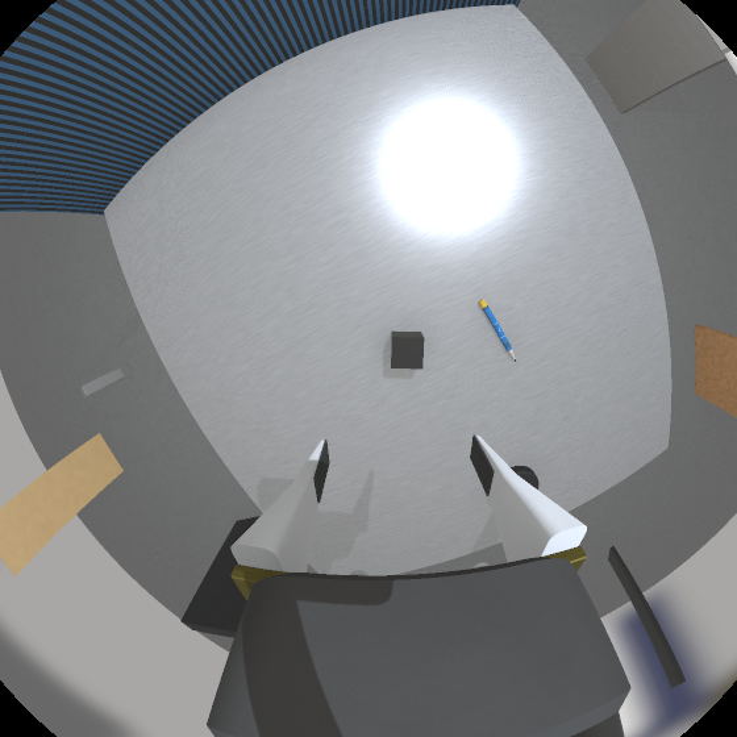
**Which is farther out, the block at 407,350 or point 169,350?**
Point 169,350 is further.

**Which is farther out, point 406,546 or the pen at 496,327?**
Point 406,546 is further.

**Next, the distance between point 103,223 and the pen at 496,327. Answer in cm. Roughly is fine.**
Just about 205 centimetres.

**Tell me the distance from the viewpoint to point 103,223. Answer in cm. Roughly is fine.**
I'd estimate 112 centimetres.

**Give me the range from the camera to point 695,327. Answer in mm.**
Approximately 1023 millimetres.

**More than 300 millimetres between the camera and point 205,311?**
Yes.

